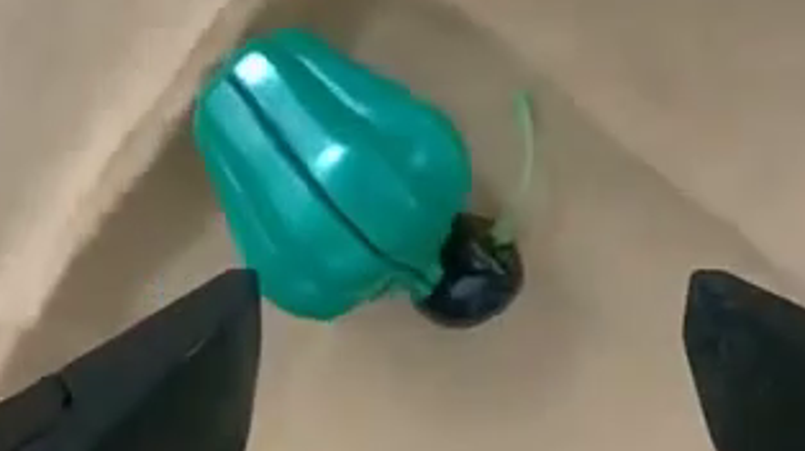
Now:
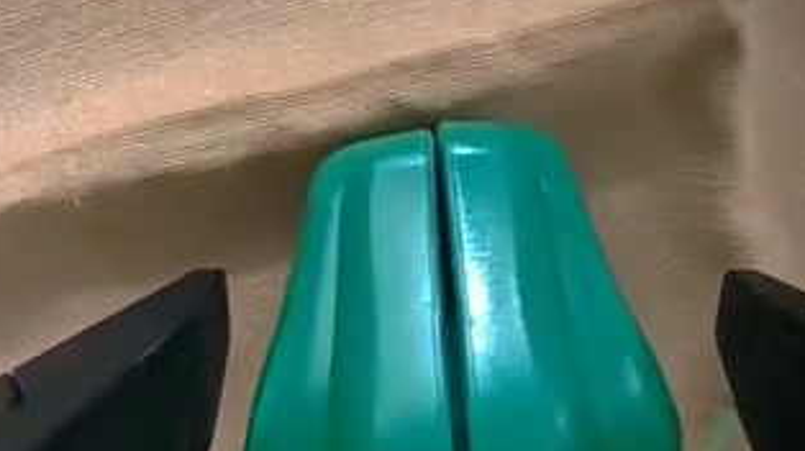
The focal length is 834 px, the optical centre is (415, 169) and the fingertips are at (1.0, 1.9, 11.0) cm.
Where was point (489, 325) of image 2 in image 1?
[321, 157]
